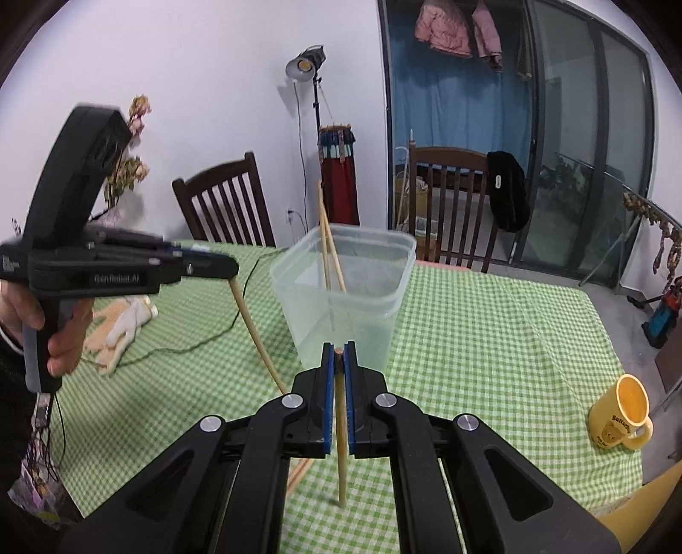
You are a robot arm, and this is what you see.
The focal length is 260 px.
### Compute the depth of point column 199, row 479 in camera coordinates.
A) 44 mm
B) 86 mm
A

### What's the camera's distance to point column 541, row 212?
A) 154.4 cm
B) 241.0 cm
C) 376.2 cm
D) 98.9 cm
A

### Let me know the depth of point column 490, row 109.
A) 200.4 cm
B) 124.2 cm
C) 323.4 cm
A

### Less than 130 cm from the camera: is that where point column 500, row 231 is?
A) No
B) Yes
A

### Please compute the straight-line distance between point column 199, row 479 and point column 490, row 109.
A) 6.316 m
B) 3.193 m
B

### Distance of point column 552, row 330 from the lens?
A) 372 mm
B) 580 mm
A

